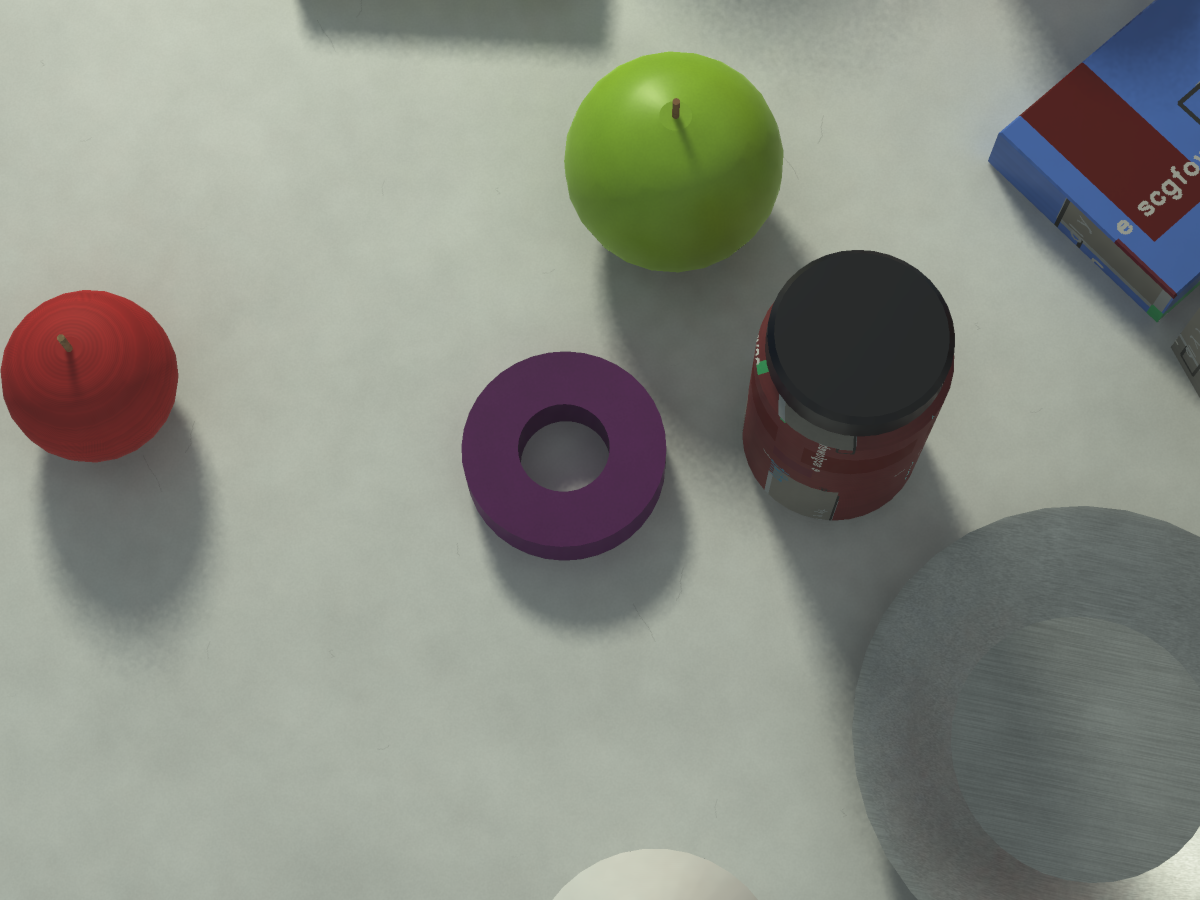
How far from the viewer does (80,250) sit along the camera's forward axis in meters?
0.739

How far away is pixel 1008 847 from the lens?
0.664 metres

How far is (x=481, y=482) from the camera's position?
0.689m

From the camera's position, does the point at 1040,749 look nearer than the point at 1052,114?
Yes

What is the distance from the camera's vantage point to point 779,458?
658mm

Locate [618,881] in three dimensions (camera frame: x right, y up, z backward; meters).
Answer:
(0.005, -0.111, -0.513)

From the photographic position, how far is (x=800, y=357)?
23.95 inches

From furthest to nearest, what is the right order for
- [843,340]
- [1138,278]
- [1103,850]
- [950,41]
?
[950,41] → [1138,278] → [1103,850] → [843,340]

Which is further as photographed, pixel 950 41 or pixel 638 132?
pixel 950 41

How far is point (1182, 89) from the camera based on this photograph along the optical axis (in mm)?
725

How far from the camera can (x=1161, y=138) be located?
719 mm

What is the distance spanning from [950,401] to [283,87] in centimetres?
27.8

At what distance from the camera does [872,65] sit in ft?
2.483

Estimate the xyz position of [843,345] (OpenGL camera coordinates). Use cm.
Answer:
(7.5, 3.2, -60.9)

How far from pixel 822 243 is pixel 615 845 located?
0.232 metres

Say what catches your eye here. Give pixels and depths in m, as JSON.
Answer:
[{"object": "jar", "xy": [847, 383], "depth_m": 0.606}]

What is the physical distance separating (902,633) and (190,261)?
0.962 feet

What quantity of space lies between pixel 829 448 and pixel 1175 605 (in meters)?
0.148
